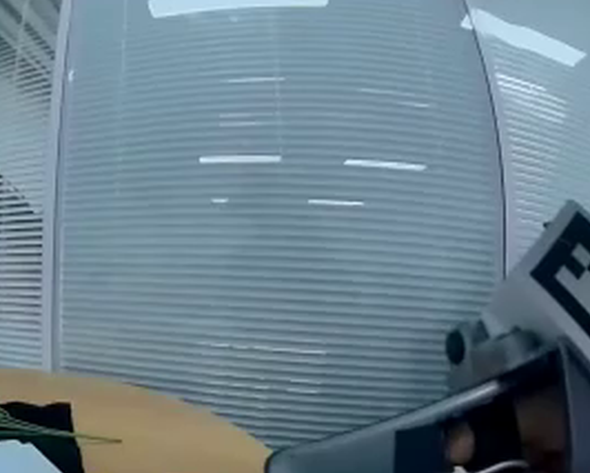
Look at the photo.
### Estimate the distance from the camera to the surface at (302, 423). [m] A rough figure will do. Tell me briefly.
The surface at (302, 423) is at a depth of 0.72 metres.

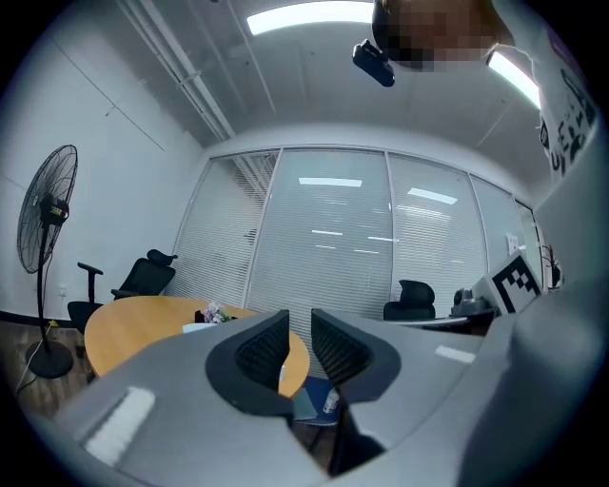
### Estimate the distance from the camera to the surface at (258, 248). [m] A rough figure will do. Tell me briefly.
The surface at (258, 248) is at a depth of 1.19 metres.

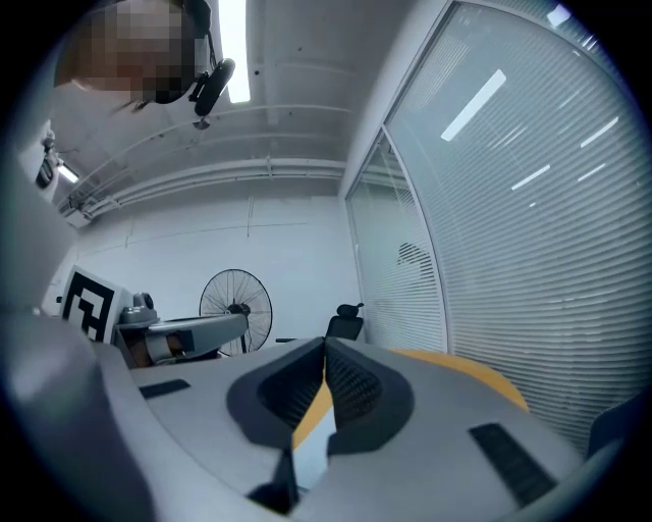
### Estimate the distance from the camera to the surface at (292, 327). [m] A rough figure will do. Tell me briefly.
The surface at (292, 327) is at a depth of 1.69 metres.

